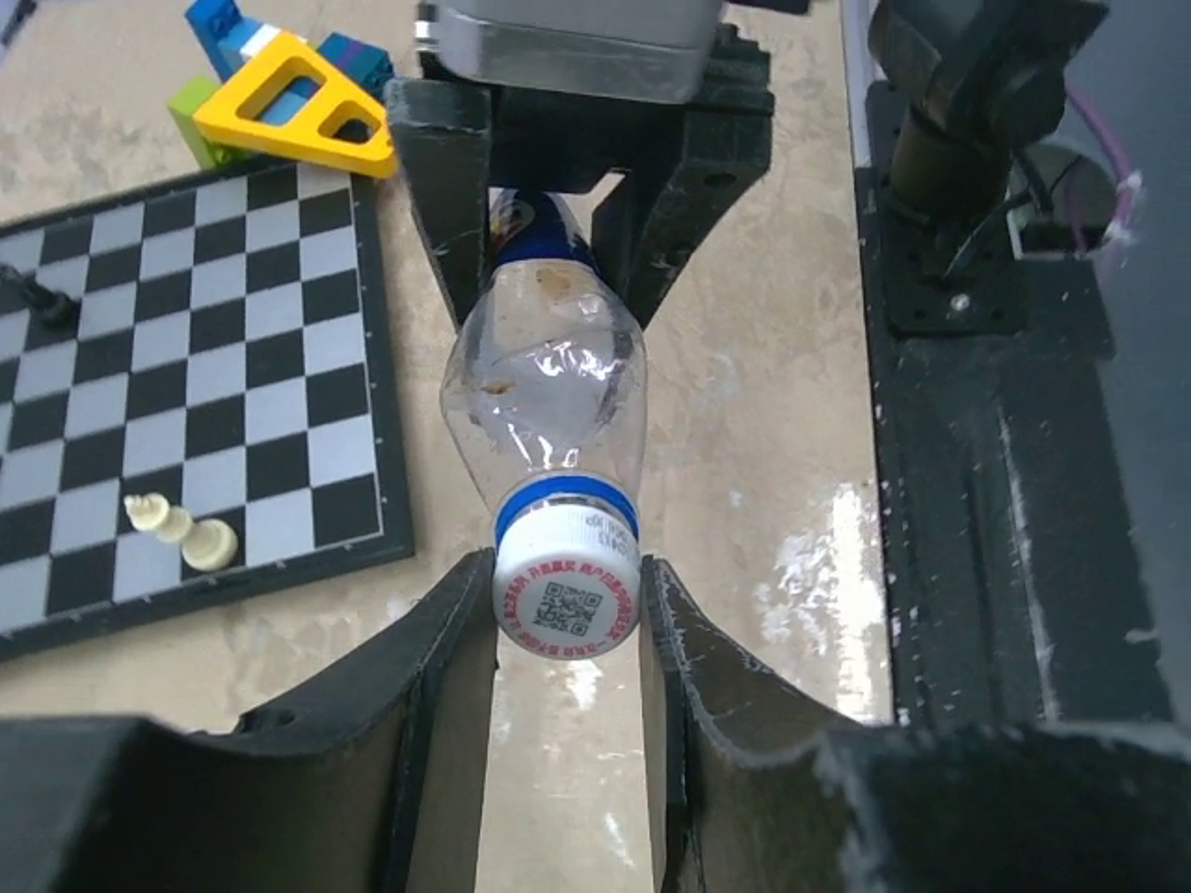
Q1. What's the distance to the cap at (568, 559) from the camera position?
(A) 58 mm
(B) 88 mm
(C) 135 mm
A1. (C) 135 mm

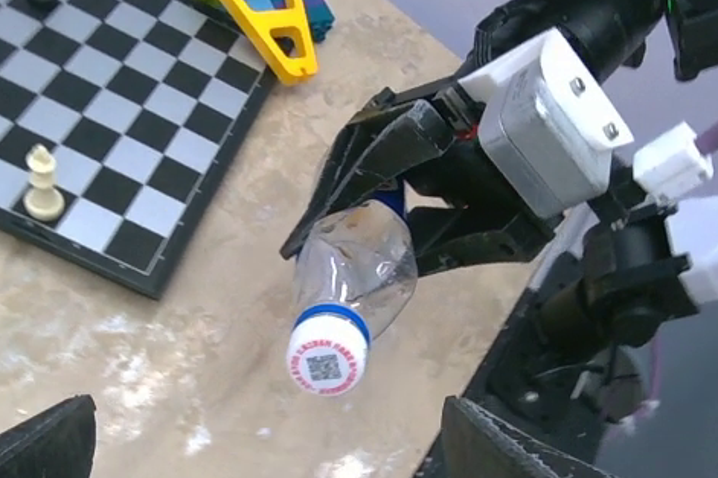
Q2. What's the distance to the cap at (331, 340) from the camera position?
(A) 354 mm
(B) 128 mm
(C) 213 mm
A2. (C) 213 mm

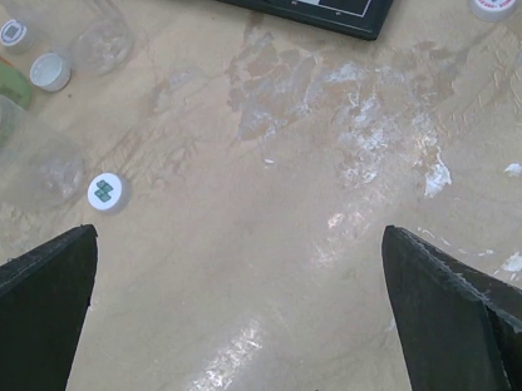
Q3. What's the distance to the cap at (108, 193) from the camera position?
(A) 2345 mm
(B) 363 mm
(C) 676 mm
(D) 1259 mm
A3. (B) 363 mm

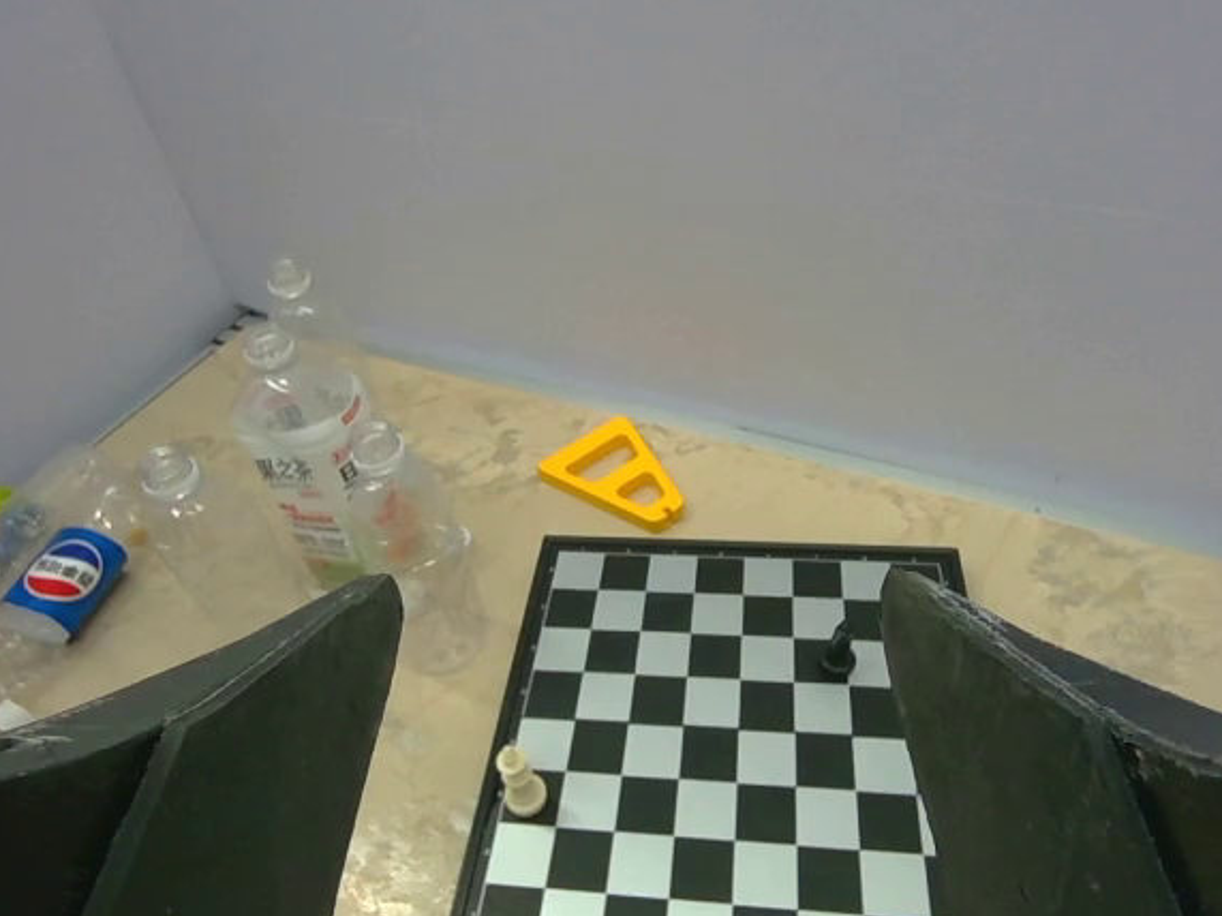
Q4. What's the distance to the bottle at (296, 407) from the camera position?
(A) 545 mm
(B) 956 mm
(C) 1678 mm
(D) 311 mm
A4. (A) 545 mm

